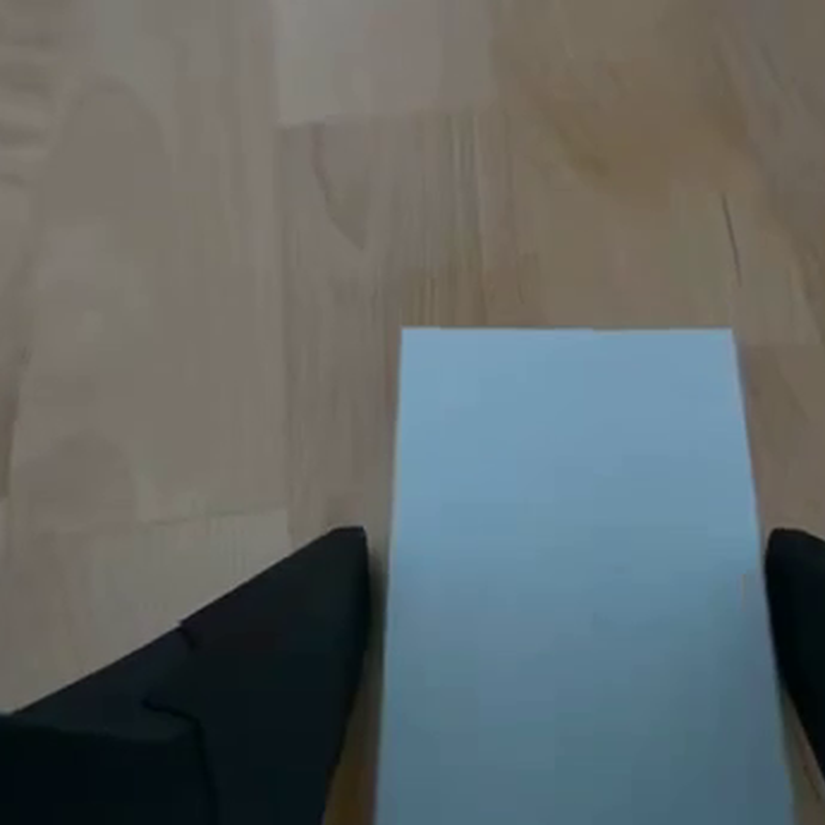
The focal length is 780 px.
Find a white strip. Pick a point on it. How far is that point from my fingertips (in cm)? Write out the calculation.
Where the fingertips would meet: at (557, 565), depth ≈ 10.9 cm
White strip: at (582, 749), depth ≈ 8.8 cm
Forward = object depth − fingertip depth = 8.8 − 10.9 = -2.1 cm
Right of the fingertips ≈ 0.1 cm
Down from the fingertips ≈ 1.8 cm
Straight-line distance = √(forward² + right² + down²) = √((-2.1)² + 0.1² + 1.8²) = 2.8 cm
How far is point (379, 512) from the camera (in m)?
0.10
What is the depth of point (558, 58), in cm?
13.2
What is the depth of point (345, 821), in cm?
9.1
